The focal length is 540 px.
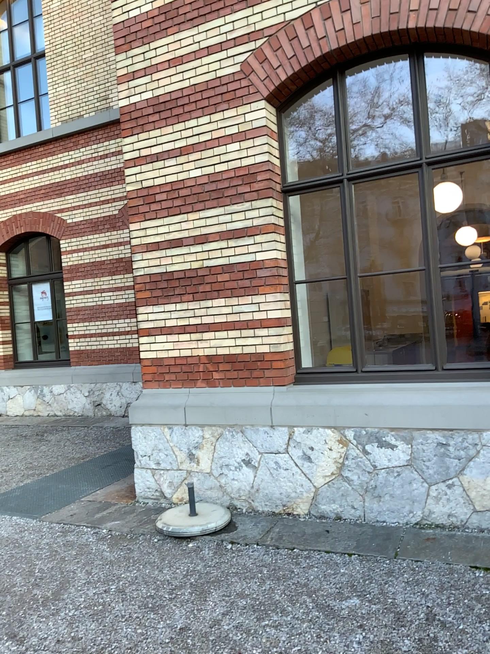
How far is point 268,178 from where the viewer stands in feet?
14.5

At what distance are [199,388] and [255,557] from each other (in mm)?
1611

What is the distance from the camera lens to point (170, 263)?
16.0 feet

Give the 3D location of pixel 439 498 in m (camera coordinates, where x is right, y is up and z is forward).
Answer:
(1.39, -1.27, 3.84)

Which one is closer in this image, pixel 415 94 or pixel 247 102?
pixel 415 94

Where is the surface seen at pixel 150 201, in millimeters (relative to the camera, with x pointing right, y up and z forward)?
(-862, 1090, 4988)

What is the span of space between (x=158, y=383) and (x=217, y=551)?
68.1 inches

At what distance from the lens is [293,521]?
4.13 metres

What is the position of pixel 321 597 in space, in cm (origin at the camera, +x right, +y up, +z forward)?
(43, -154, 300)

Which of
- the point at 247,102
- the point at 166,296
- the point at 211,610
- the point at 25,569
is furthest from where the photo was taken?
the point at 166,296

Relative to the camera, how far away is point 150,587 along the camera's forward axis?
3.30 meters

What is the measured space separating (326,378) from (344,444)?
0.54 meters

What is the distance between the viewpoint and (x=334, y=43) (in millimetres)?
4137

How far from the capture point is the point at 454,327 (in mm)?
4184

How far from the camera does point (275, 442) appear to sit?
172 inches

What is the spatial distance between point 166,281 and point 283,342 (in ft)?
4.06

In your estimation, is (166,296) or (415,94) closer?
(415,94)

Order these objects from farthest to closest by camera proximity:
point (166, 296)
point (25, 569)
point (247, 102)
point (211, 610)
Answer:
point (166, 296) > point (247, 102) > point (25, 569) > point (211, 610)

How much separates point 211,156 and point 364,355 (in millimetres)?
2149

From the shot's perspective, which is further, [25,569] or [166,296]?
[166,296]

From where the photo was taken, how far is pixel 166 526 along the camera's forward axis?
13.4 ft

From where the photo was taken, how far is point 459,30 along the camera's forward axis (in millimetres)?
3770

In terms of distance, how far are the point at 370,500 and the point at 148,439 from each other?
2052 mm
